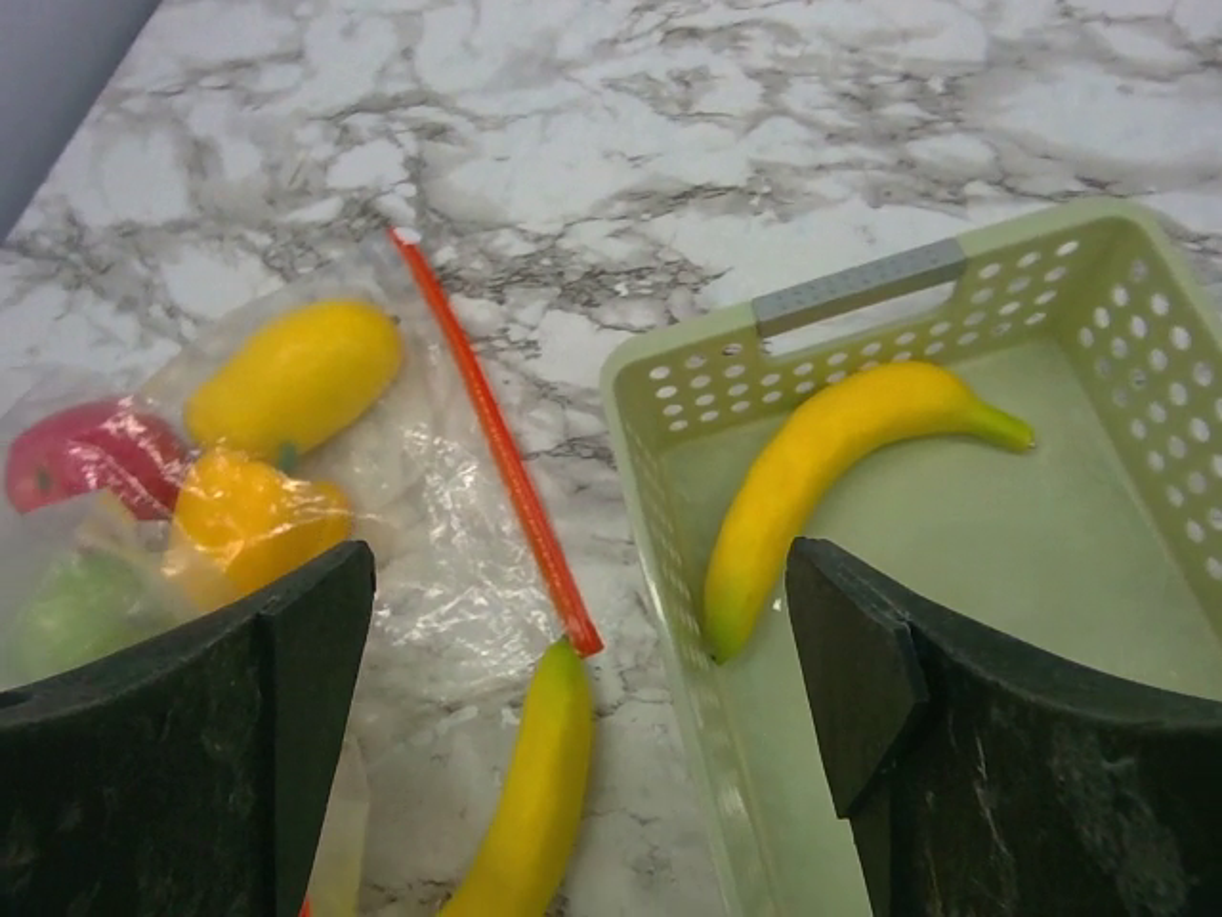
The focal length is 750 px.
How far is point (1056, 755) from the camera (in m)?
0.062
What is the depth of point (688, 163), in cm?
42.0
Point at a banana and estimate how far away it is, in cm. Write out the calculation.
Location: (520, 864)
Edge pixels: (507, 778), (582, 807)
Size in pixels = √((582 − 507)² + (807 − 778)²) = 80 px
True size ≈ 3.1 cm
Depth = focal length × true size ÷ size in pixels = 750 × 3.1 ÷ 80 = 29.1 cm
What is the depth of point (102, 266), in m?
0.495
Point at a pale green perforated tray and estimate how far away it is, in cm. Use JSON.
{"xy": [1079, 545], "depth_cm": 30.6}
